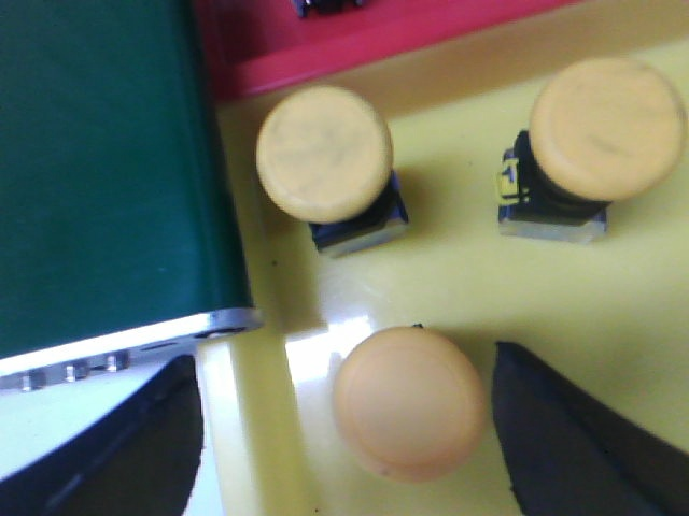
Self-check: in my camera frame, up or down to aim at the red tray near (371, 31)?
A. down B. up
Answer:
B
The yellow tray near (599, 309) within 12 inches of the fingers' ends?
A. Yes B. No
Answer:
A
How far must the end effector move forward until its tips are level with the yellow button near (324, 151) in inches? Roughly is fine.
Answer:
2 inches.
What is the depth gap between the gripper fingertips and the red tray near (371, 31), along the approach direction only?
A. 8 inches B. 12 inches C. 5 inches D. 3 inches
Answer:
C
